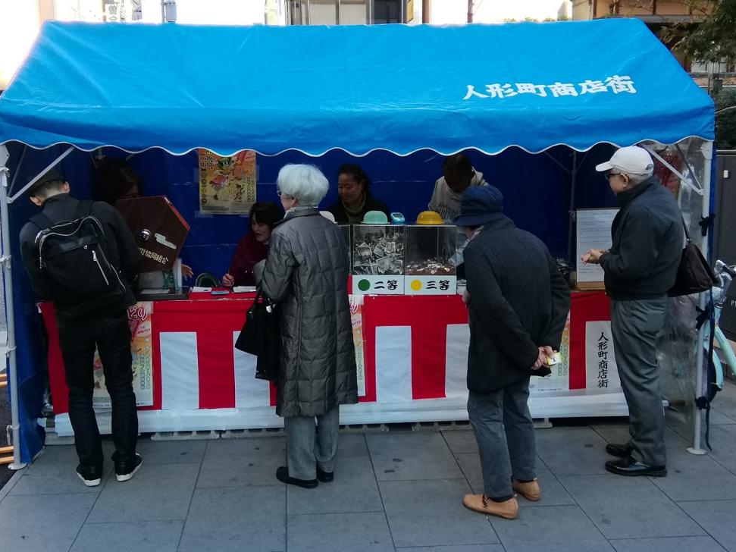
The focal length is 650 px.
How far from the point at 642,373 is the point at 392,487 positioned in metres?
1.52

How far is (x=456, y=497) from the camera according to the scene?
11.4ft

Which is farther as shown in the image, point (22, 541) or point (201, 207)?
point (201, 207)

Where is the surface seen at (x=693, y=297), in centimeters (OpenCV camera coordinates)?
(201, 13, 400)

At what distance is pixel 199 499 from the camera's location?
346 cm

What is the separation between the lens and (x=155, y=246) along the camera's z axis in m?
4.05

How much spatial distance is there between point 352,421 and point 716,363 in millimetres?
2372

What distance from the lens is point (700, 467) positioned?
3.82m

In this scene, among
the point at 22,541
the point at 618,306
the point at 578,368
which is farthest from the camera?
the point at 578,368

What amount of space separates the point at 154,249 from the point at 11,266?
0.80 metres

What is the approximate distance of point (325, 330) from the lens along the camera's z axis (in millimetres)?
3371

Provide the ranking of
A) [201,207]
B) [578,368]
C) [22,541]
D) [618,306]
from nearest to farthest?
[22,541], [618,306], [578,368], [201,207]

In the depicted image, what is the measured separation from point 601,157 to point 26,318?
4270 millimetres

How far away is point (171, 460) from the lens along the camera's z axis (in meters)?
3.91

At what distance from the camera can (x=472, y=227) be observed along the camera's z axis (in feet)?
10.2

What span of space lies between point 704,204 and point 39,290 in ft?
12.4

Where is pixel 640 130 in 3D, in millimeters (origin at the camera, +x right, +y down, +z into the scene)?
(1539, -821, 3666)

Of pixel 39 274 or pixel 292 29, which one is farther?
pixel 292 29

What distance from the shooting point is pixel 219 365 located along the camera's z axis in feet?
13.6

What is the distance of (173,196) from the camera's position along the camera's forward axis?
549 centimetres

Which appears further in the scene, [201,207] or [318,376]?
[201,207]

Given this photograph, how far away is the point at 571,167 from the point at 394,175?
1.55 m

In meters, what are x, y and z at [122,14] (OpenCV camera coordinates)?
(-7.70, -8.18, 20.17)
